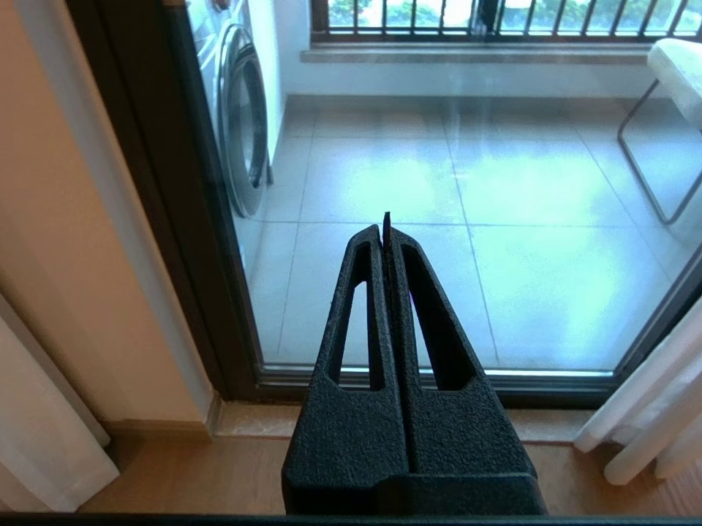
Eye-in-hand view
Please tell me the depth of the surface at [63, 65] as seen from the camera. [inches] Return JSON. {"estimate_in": 20.2}
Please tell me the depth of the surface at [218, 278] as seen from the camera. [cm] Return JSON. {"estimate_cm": 84.3}
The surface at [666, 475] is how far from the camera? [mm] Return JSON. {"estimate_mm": 1003}
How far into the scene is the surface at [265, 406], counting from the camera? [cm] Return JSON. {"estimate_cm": 111.7}
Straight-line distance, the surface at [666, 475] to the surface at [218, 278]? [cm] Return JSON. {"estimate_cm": 100.8}
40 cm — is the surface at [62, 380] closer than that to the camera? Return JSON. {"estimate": false}
